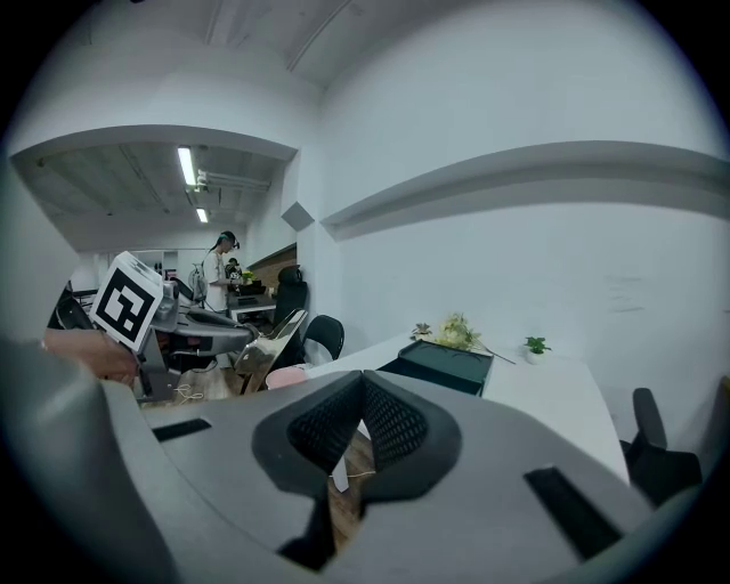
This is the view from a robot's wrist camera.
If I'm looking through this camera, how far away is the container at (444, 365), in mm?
403mm
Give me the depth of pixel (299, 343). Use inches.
48.3in
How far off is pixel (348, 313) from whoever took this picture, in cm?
130.3cm
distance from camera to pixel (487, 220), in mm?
593mm
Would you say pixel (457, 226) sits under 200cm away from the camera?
yes
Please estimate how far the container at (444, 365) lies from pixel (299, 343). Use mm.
1109mm
